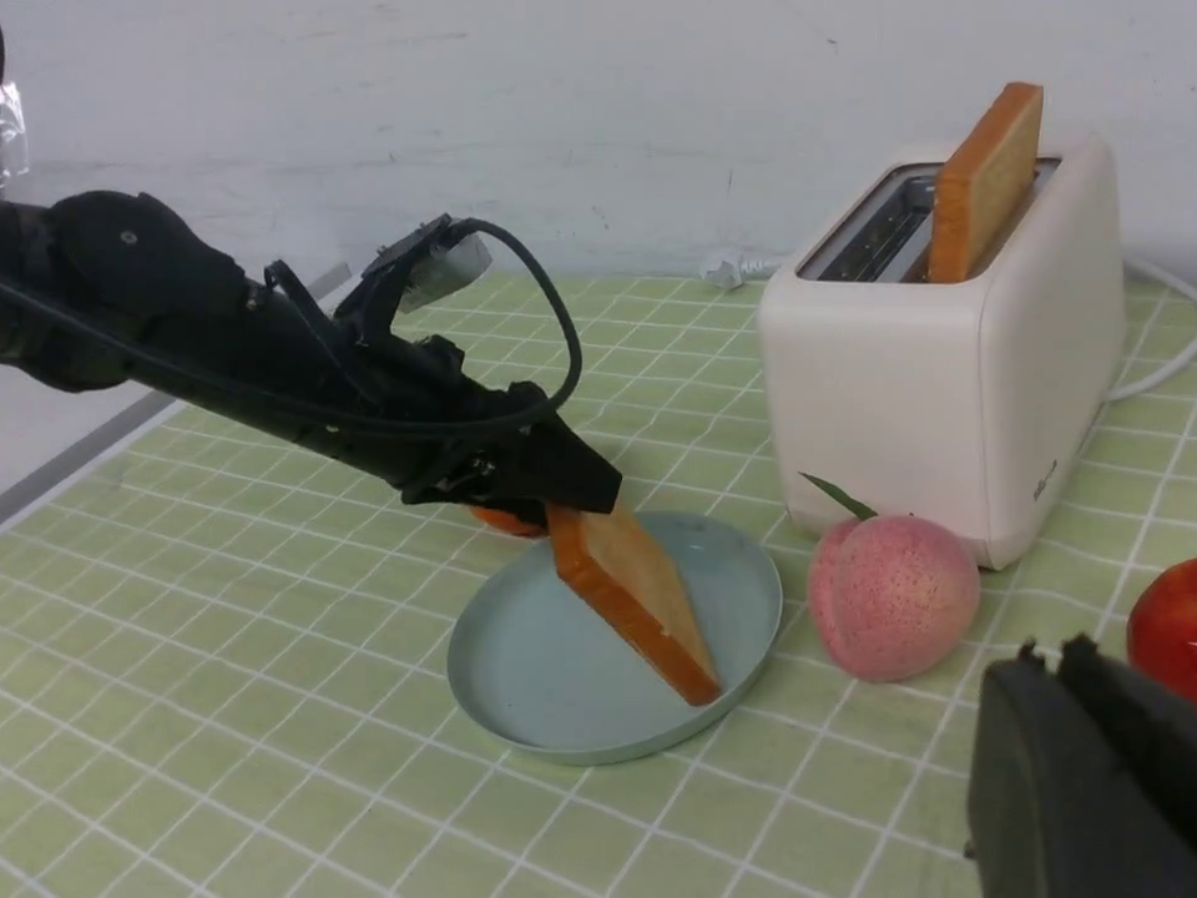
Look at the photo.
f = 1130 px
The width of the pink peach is 7.7 cm.
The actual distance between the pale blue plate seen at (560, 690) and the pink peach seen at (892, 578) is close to 18.8 cm.
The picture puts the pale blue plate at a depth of 59.8 cm.
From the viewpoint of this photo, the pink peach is 51.3 cm away.
